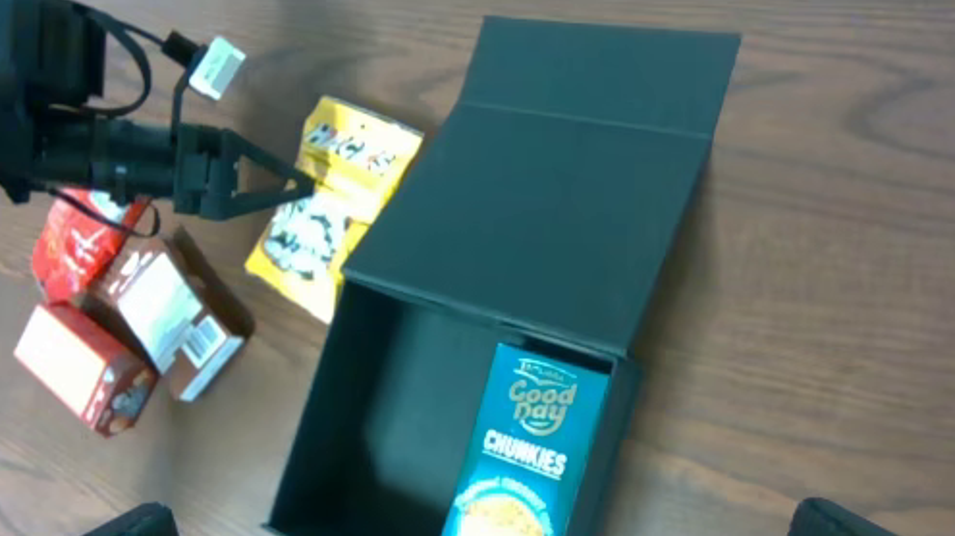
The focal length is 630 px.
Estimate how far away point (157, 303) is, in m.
0.562
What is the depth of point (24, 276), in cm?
68.4
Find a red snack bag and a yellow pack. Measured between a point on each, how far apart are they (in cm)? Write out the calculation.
Red snack bag: pixel (80, 243), depth ~ 61.9 cm
Yellow pack: pixel (357, 147), depth ~ 50.4 cm
Gap across the image ~ 30.5 cm
Depth gap = 61.9 - 50.4 = 11.5 cm
Total distance = sqrt(gap across the image**2 + depth gap**2) = sqrt(30.5**2 + 11.5**2) = 32.6 cm
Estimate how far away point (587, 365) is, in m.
0.403
